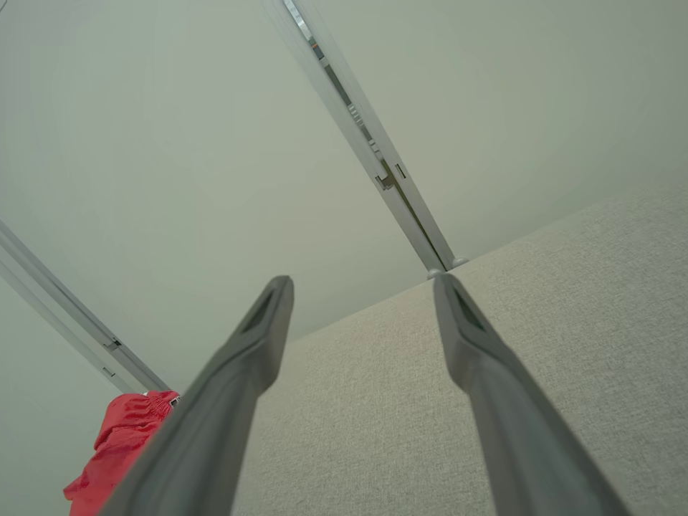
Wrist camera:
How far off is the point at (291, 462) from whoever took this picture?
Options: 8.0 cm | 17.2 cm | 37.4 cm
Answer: 37.4 cm
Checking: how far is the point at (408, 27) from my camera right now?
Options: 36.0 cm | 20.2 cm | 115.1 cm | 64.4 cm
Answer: 64.4 cm
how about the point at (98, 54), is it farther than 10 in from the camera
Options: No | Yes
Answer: Yes
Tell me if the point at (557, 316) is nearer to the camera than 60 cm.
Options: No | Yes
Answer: Yes
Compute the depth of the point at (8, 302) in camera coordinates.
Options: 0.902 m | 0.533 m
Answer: 0.902 m
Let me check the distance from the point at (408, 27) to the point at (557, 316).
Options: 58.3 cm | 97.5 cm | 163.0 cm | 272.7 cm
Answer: 58.3 cm
